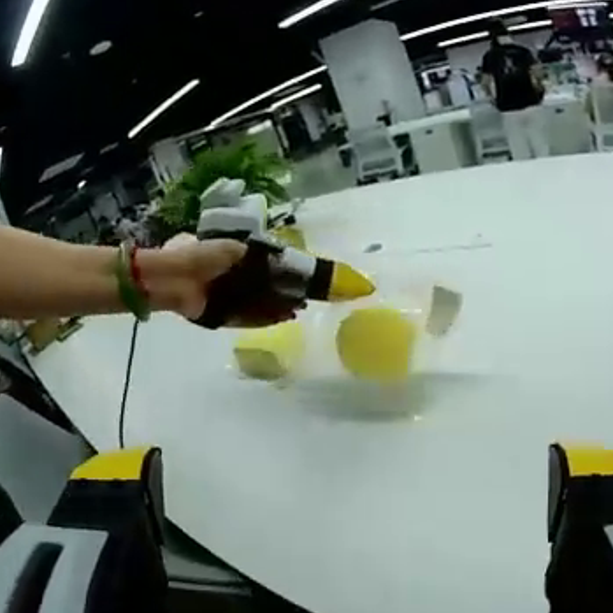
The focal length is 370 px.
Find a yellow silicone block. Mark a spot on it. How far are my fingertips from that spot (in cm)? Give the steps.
Where the fingertips would meet: at (385, 440), depth ≈ 12.8 cm
Yellow silicone block: at (378, 343), depth ≈ 35.4 cm
Ahead = object depth - fingertip depth = 35.4 - 12.8 = 22.6 cm
Right of the fingertips ≈ 1.2 cm
Down from the fingertips ≈ -0.3 cm
Total distance = sqrt(ahead^2 + right^2 + down^2) = sqrt(22.6^2 + 1.2^2 + (-0.3)^2) = 22.6 cm
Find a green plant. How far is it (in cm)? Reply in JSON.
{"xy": [211, 165], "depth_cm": 91.0}
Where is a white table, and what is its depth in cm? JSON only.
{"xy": [580, 331], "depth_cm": 35.2}
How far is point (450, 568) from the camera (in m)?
0.196
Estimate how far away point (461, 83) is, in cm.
500.7
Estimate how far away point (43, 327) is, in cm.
109.1
